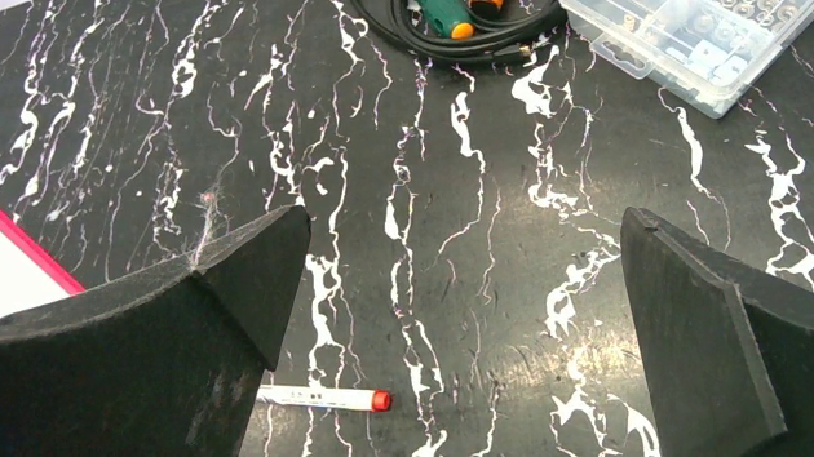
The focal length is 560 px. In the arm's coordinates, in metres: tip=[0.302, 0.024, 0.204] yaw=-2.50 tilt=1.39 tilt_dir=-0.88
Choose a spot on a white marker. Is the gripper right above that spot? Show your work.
White marker: at (288, 395)
Spot straight below the gripper: (569, 345)
Offset right in the picture ≈ -0.165 m
Offset up in the picture ≈ -0.020 m
Picture right, in the arm's axes = (cos(yaw), sin(yaw)) = (cos(-2.50), sin(-2.50)) = (-0.801, -0.598)
Picture up, in the arm's axes = (-sin(yaw), cos(yaw)) = (0.598, -0.801)
Move = offset right × picture right + offset up × picture up = -0.165 × (-0.801, -0.598) + (-0.020) × (0.598, -0.801) = (0.120, 0.115) m
New position = tip + move = (0.302, 0.024) + (0.120, 0.115) = (0.422, 0.139) m
Length of the move = √(0.120² + 0.115²) = 0.166 m
Lined up (within 0.02 m)? 0.166 ≥ 0.02, so no
